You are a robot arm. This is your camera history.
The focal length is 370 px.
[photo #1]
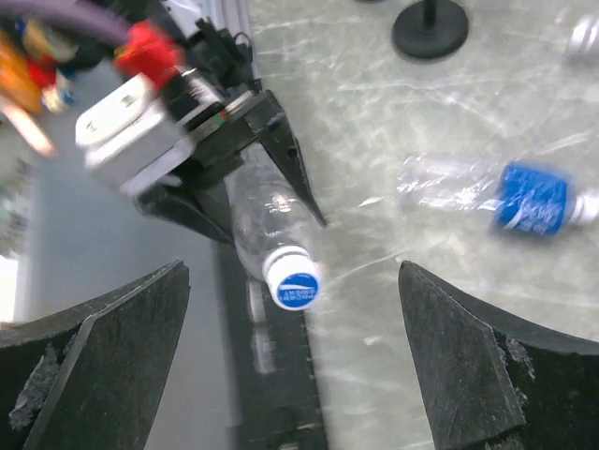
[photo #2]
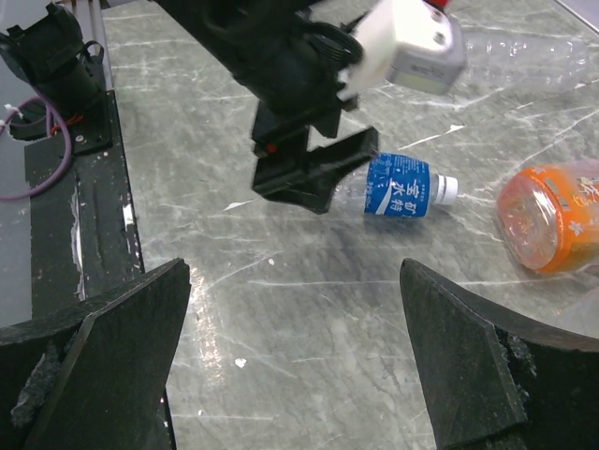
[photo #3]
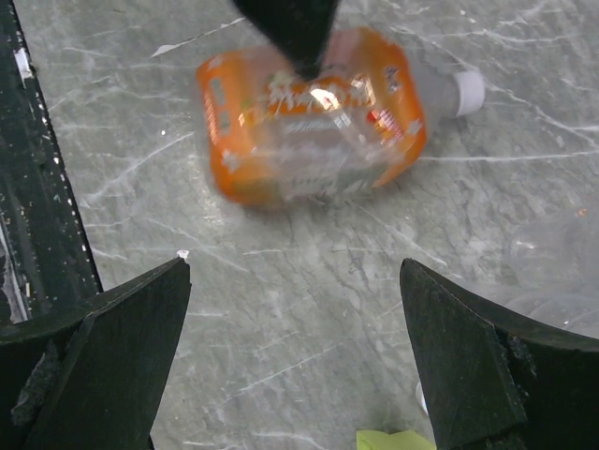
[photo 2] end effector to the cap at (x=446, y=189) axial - 19 centimetres.
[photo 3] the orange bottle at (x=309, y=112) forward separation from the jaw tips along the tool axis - 12 centimetres.
